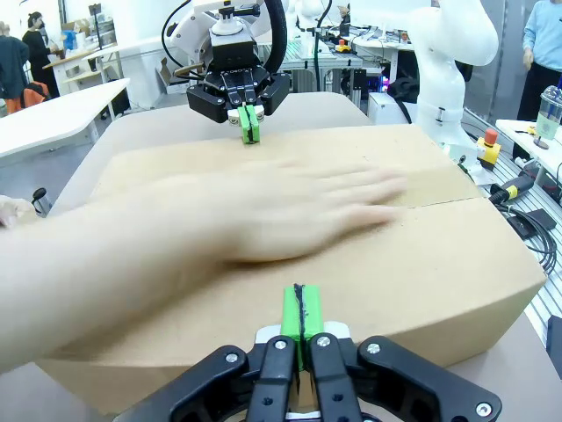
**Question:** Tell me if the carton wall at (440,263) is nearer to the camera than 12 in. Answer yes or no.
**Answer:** Yes.

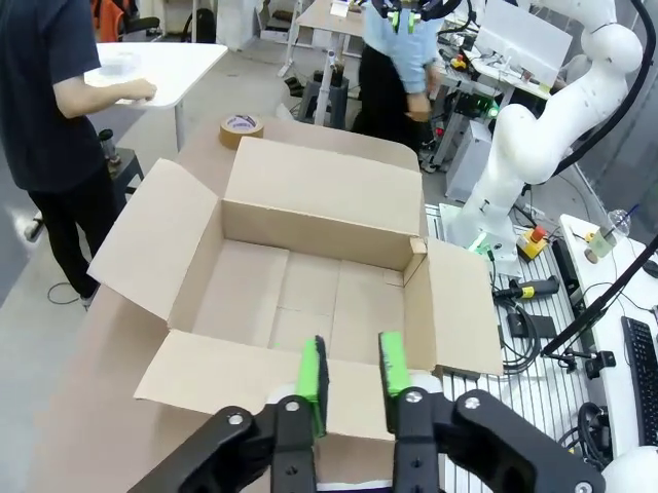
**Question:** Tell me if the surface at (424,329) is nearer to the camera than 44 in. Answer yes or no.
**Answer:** Yes.

